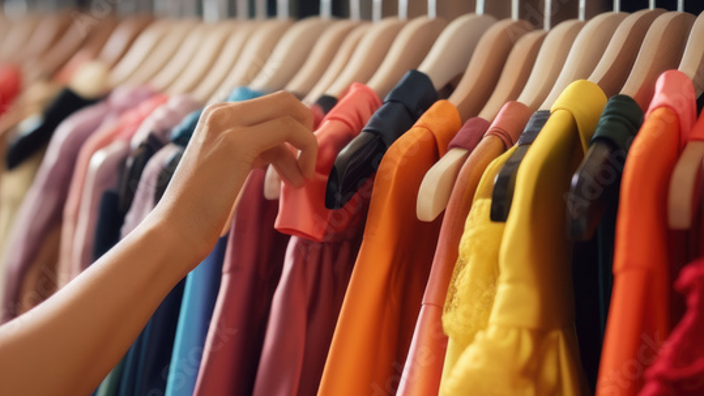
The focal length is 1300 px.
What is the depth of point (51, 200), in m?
1.19
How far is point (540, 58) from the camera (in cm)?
101.6
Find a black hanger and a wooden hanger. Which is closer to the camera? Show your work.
Black hanger: pixel (602, 167), depth ≈ 82.1 cm
Wooden hanger: pixel (469, 106), depth ≈ 103.6 cm
Depths: 82.1 < 103.6
Closer: black hanger
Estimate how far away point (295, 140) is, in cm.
95.2
